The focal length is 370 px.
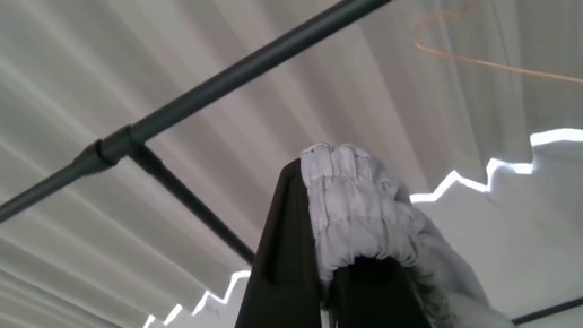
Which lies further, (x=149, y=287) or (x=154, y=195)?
(x=149, y=287)

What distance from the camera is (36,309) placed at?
159.5 cm

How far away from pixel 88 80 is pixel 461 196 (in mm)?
1367

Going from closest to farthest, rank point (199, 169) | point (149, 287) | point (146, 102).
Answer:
point (146, 102), point (199, 169), point (149, 287)

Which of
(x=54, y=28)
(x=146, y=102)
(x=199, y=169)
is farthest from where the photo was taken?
(x=199, y=169)

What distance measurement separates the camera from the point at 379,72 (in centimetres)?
111.9

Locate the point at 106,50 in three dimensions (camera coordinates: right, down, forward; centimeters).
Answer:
(-49.4, -30.4, 97.5)

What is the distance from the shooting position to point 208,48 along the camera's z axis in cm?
101.4

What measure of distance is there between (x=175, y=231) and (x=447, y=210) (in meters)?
1.085

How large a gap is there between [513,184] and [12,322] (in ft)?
7.411

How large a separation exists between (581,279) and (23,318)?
87.05 inches

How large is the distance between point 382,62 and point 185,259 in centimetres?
110.4

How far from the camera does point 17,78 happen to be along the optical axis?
98.1 cm

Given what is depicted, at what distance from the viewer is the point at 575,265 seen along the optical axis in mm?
1115

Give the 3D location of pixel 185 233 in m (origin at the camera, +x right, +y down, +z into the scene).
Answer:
(-0.424, 0.284, 1.460)

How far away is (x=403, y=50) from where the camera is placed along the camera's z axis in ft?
3.578

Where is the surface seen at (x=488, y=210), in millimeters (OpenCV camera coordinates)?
(735, 176, 1358)

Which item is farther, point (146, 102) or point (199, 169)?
point (199, 169)

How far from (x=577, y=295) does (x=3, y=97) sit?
1.746 meters

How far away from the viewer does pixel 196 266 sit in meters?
1.582

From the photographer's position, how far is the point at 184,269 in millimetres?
1570

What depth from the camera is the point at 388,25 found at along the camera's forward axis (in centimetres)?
103.5

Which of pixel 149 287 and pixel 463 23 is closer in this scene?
pixel 463 23
